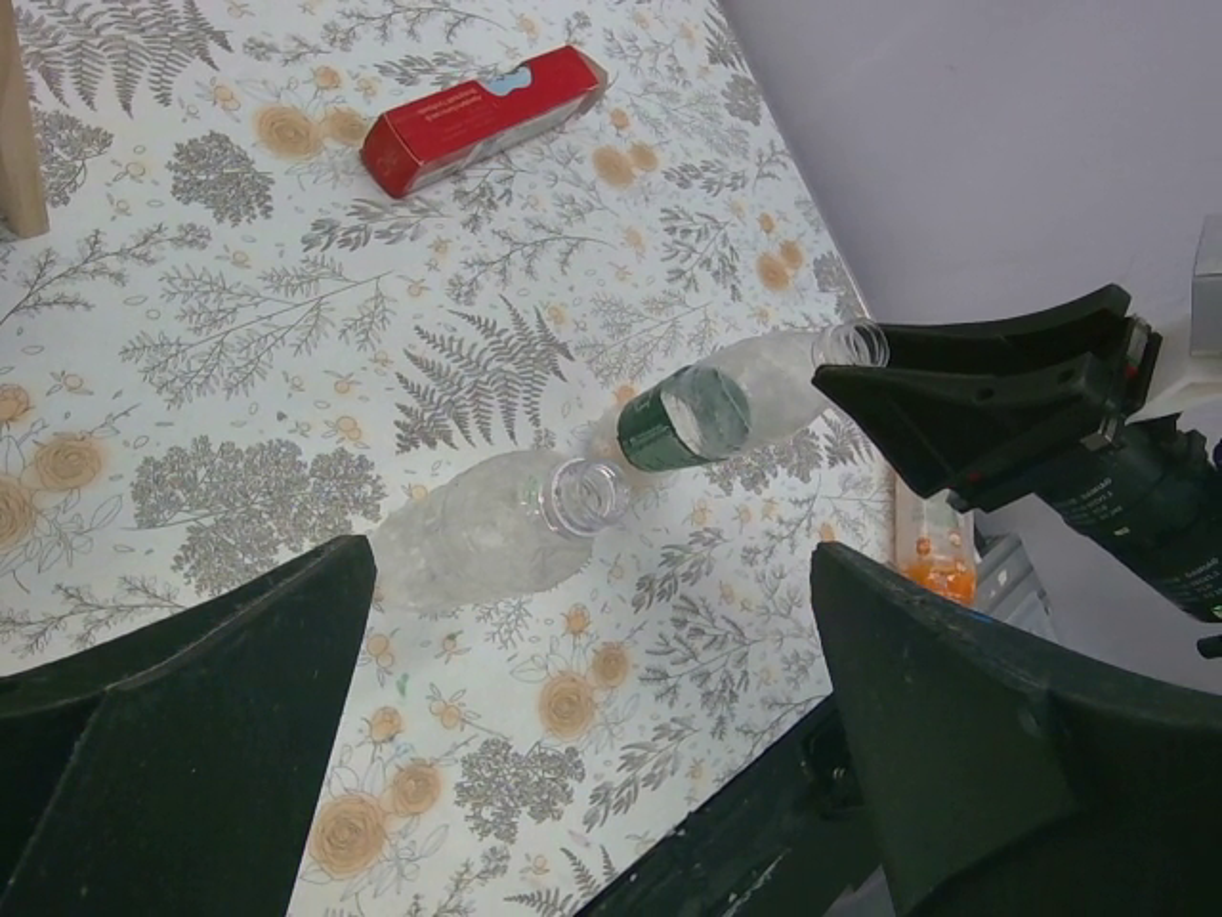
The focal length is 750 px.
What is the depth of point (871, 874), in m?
0.571
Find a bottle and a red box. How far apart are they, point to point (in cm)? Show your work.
Bottle: at (510, 526), depth ≈ 30.0 cm
Red box: at (461, 125), depth ≈ 49.7 cm
Difference in the image plane ≈ 25.7 cm
Depth difference = 49.7 - 30.0 = 19.7 cm
Total distance = sqrt(difference in the image plane^2 + depth difference^2) = sqrt(25.7^2 + 19.7^2) = 32.4 cm
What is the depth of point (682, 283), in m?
0.636
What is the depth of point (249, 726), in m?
0.103
